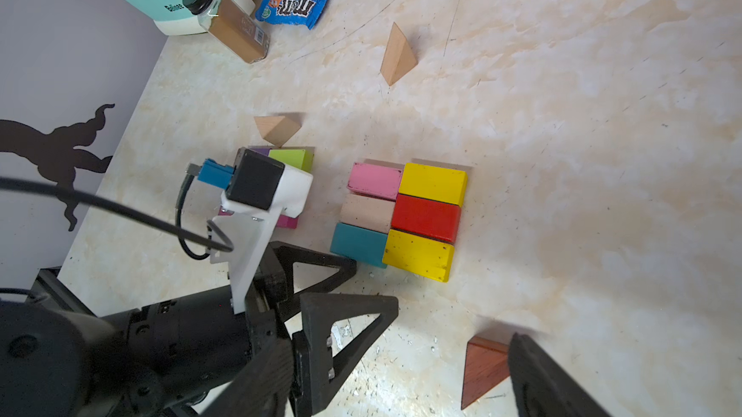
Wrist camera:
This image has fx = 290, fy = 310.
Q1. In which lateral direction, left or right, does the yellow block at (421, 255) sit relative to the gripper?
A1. right

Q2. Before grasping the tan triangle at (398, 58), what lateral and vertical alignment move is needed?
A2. left by 0.3 centimetres, up by 6.8 centimetres

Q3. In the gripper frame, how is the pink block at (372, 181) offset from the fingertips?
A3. left by 2.9 centimetres, down by 3.7 centimetres, forward by 20.7 centimetres

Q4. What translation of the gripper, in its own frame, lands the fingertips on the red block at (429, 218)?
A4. right by 2.7 centimetres, down by 5.2 centimetres, forward by 16.3 centimetres

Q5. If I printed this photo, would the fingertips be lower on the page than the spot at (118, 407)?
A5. no

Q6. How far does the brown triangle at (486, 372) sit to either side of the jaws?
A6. right by 6.1 centimetres

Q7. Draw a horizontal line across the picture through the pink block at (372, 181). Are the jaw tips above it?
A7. no

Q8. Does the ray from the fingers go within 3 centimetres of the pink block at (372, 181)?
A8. no

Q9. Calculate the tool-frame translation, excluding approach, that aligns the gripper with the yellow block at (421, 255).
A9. right by 1.9 centimetres, down by 7.6 centimetres

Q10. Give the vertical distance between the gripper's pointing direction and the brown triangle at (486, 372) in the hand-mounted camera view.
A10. down by 11.0 centimetres

